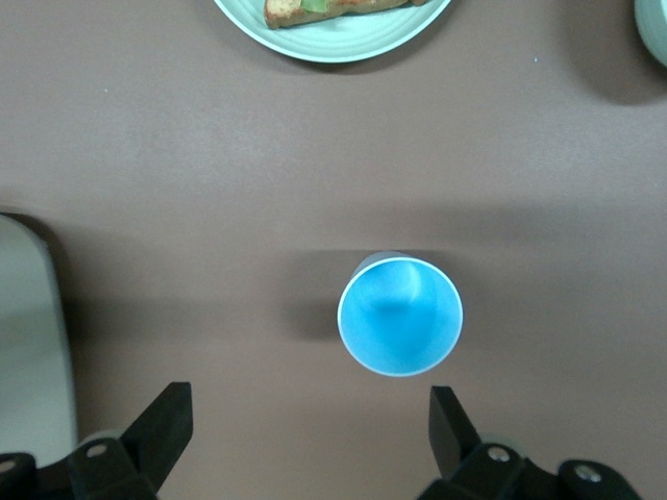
- Does pixel (342, 386) lie beyond 30 in of the camera? True or false?
- False
- camera to pixel (384, 195) distance pls
Report lengths in inches.
- 12.5 in
- How far is pixel (313, 477) from where the picture was taken? Report lengths in inches.
- 14.3 in
- Tell me the distance from the viewpoint to pixel (26, 138). Report lengths in inches.
- 12.4 in
